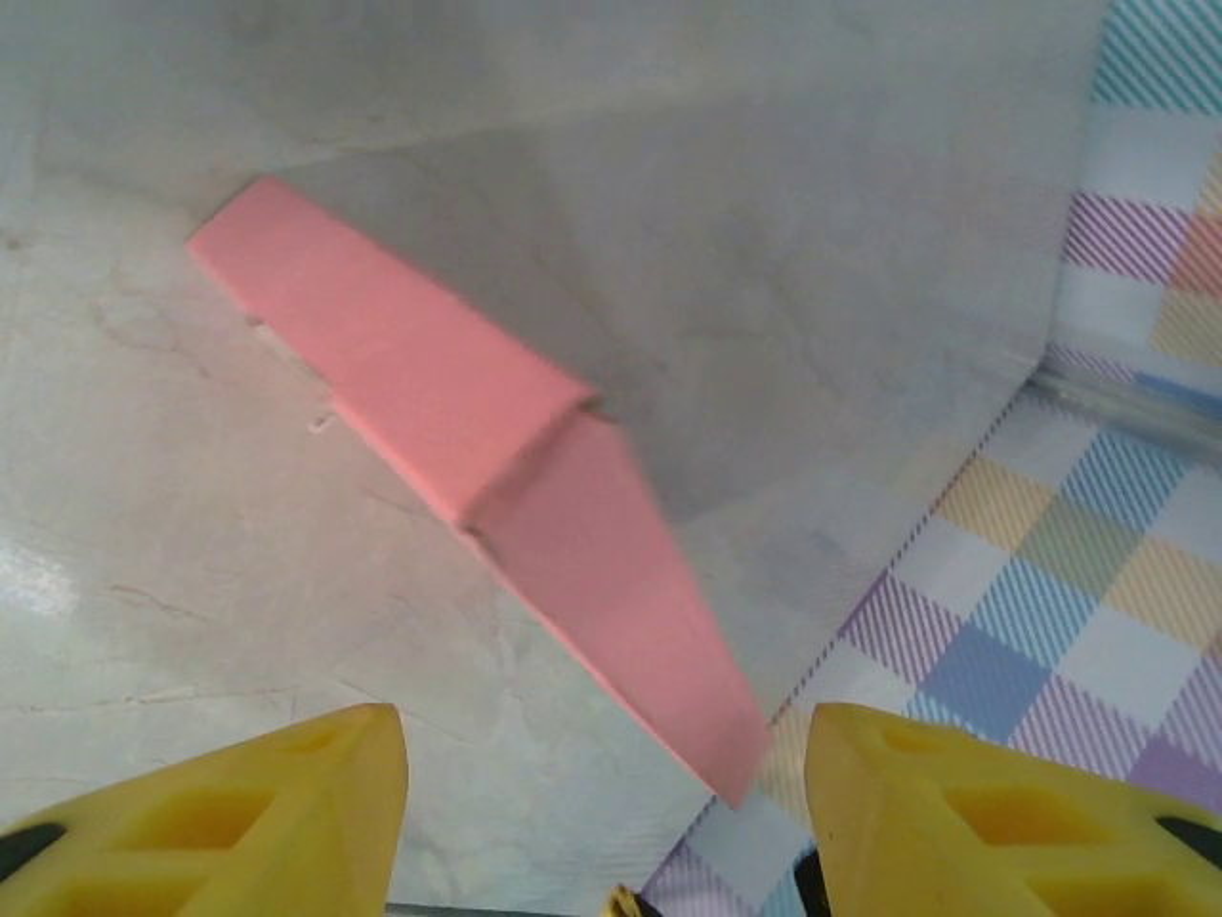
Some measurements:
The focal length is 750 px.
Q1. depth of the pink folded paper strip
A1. 10.8 cm.

